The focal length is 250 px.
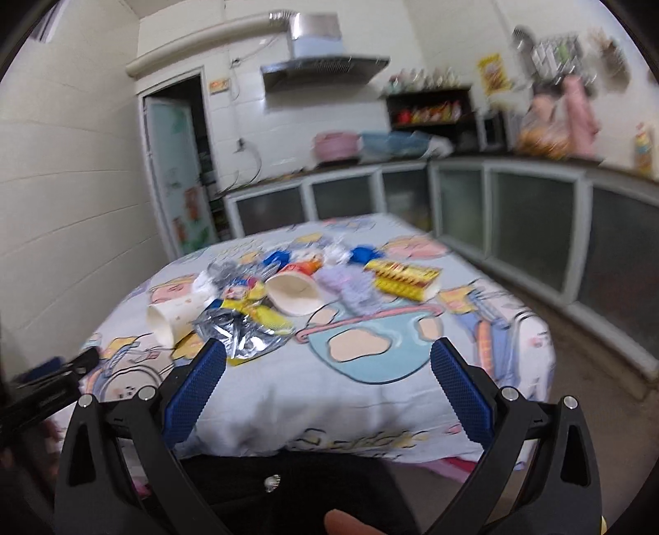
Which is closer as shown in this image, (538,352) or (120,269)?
(538,352)

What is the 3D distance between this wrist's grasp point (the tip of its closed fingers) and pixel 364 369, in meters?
0.142

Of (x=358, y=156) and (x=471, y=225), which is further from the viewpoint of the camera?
(x=358, y=156)

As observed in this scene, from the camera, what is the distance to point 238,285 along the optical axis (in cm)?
37.5

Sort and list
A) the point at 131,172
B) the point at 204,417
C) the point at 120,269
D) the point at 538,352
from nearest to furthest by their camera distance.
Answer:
the point at 204,417, the point at 538,352, the point at 120,269, the point at 131,172

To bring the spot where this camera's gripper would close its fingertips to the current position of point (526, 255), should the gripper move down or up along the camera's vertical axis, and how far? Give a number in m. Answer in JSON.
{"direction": "up", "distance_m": 0.093}

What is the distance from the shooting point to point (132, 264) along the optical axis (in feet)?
4.633

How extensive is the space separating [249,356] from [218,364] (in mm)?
190

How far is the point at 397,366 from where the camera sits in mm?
246

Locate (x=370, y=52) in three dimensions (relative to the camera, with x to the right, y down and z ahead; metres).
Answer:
(0.366, -1.956, 1.664)

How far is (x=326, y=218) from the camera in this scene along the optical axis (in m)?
1.590

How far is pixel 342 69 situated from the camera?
148.2 cm

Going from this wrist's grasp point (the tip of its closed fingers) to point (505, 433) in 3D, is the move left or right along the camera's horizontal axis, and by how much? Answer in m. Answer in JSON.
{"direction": "right", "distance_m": 0.047}

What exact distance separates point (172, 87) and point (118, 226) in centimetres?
145.7

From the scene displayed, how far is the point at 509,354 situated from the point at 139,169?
248.2 centimetres

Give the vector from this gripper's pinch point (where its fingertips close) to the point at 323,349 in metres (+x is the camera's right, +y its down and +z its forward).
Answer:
(-0.008, 0.058, 0.153)

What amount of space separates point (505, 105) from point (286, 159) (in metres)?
1.674

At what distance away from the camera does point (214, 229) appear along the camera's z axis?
2605 millimetres

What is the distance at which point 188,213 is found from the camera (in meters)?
2.228

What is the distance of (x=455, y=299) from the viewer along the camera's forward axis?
329 millimetres

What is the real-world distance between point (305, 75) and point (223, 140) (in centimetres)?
84.9

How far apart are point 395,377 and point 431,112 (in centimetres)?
229.2

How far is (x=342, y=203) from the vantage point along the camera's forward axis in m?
1.575

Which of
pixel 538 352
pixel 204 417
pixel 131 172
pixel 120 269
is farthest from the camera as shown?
pixel 131 172

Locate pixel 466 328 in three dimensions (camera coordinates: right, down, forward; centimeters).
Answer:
(16.6, 7.4, 27.0)

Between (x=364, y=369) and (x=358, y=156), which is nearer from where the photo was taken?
(x=364, y=369)

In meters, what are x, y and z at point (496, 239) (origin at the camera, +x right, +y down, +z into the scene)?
(0.884, -0.151, 1.130)
